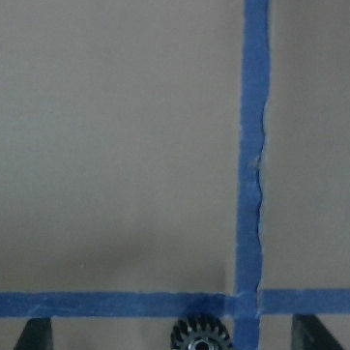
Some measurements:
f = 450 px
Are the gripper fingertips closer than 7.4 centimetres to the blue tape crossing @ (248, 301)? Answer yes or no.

yes

